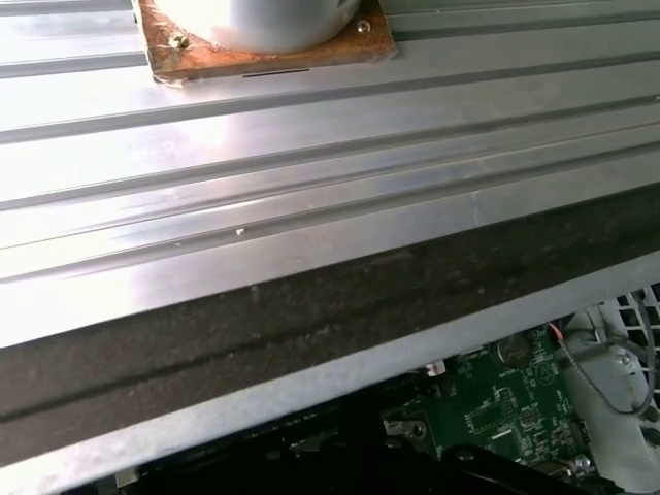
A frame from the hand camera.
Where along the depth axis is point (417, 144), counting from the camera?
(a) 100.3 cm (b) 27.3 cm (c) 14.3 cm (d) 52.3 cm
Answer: (b) 27.3 cm
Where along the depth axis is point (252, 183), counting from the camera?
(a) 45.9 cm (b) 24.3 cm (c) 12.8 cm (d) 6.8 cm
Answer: (b) 24.3 cm
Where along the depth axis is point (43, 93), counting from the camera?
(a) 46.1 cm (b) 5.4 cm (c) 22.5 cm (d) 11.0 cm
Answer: (c) 22.5 cm
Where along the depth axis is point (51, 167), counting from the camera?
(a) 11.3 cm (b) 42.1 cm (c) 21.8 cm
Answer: (c) 21.8 cm
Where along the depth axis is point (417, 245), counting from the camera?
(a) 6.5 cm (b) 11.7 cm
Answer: (a) 6.5 cm
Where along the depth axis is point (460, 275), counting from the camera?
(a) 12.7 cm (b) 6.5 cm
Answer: (b) 6.5 cm
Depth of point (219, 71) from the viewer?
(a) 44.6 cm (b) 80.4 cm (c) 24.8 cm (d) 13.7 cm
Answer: (c) 24.8 cm
